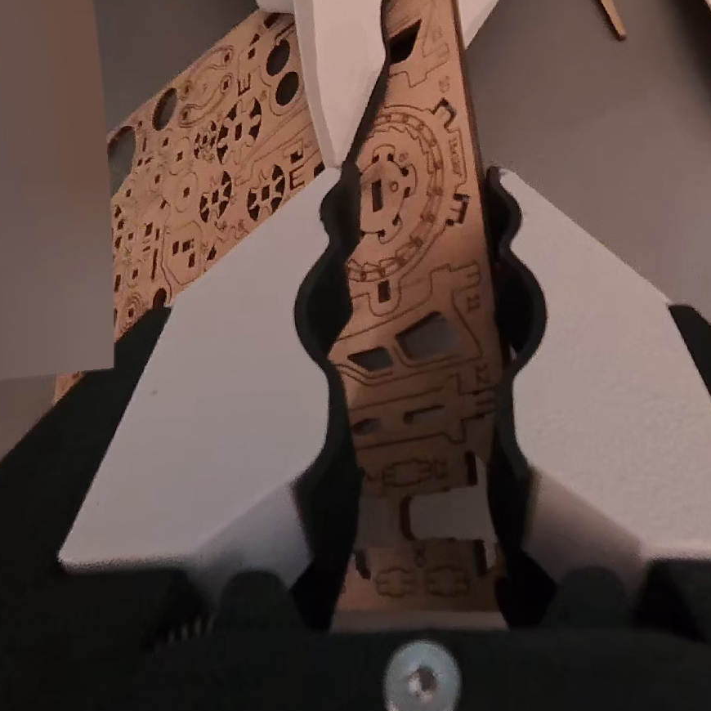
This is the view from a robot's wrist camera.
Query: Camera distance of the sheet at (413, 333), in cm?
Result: 13.2 cm.
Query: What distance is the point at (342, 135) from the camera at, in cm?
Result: 14.8 cm.
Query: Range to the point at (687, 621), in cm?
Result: 6.1 cm.
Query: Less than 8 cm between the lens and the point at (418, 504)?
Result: No.
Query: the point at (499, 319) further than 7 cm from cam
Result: Yes.
